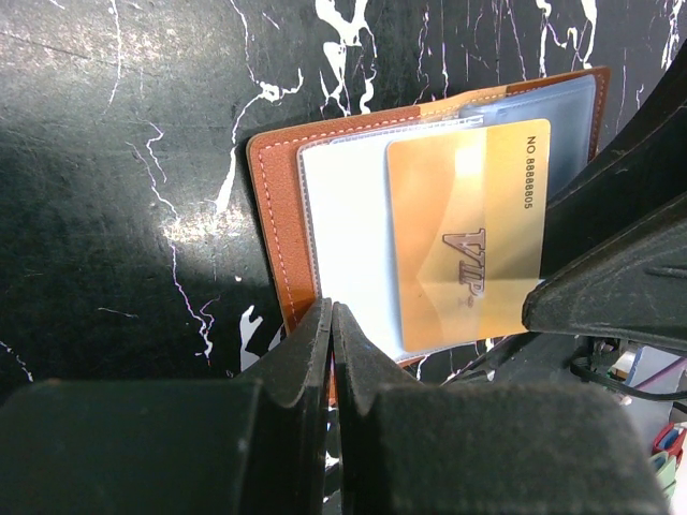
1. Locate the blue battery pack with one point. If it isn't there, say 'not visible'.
not visible
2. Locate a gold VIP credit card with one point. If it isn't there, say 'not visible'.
column 467, row 236
